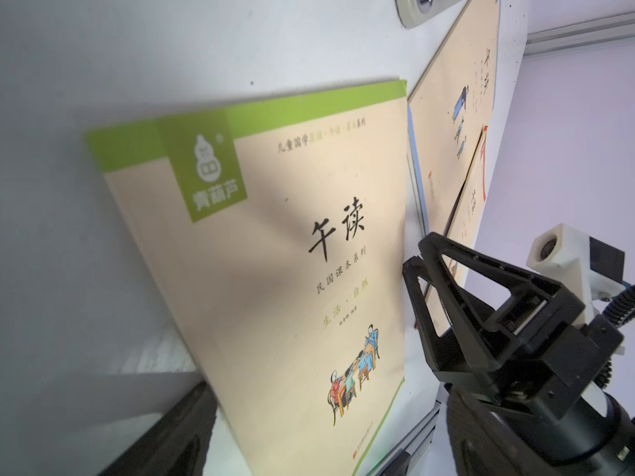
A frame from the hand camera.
Seen from the camera, the cream book at (264, 263) lies at a depth of 10 cm.
From the viewpoint of this photo, the spot at pixel (125, 412) is 8 cm away.
The depth of the blue-edged book at (446, 136) is 24 cm.
The distance between the lens and the white table at (55, 206) is 6 cm.
The camera is separated from the spot at pixel (263, 443) by 12 cm.
The distance from the camera to the spot at pixel (537, 166) is 53 cm.
The scene depth at the spot at pixel (216, 58) is 8 cm.
The z-distance from the camera to the spot at pixel (170, 335) is 8 cm.
